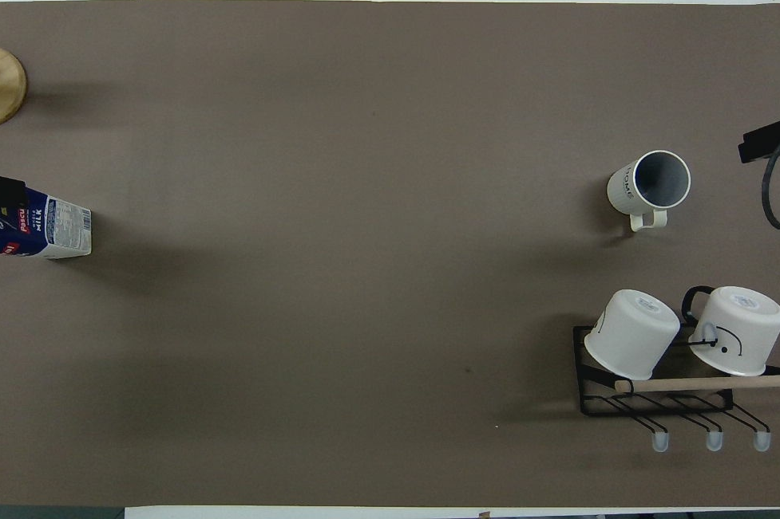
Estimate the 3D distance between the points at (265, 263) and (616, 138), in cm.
59.3
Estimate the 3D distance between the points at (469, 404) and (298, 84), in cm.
57.1
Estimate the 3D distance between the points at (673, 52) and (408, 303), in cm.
59.2
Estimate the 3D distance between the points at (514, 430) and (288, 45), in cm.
69.8
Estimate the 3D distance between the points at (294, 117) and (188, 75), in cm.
18.7
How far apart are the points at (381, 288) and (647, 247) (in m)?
0.418
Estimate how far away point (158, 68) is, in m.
0.884
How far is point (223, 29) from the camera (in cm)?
89.1
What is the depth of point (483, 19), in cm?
89.1
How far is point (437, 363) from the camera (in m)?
0.837
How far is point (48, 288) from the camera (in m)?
0.844
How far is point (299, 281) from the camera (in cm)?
84.6
